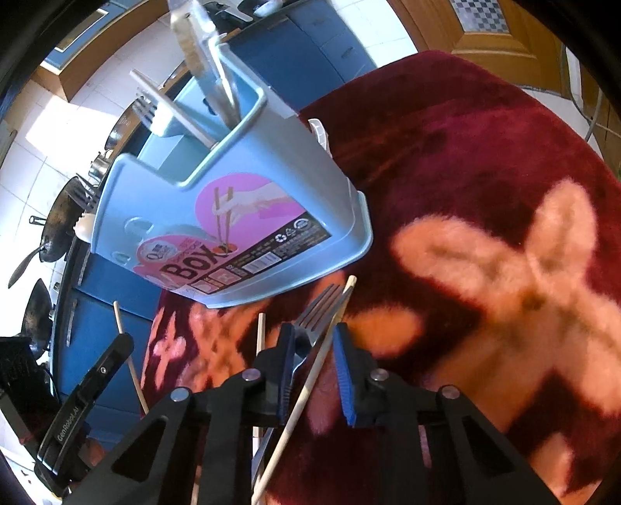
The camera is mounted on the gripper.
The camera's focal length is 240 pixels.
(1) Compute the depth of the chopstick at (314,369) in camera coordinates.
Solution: Roughly 0.126 meters.
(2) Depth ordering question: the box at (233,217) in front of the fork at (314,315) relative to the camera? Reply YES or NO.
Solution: YES.
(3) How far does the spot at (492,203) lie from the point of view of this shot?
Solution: Roughly 0.105 meters.
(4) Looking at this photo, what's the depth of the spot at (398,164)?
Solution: Roughly 0.161 meters.
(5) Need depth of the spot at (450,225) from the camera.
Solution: Roughly 0.118 meters.
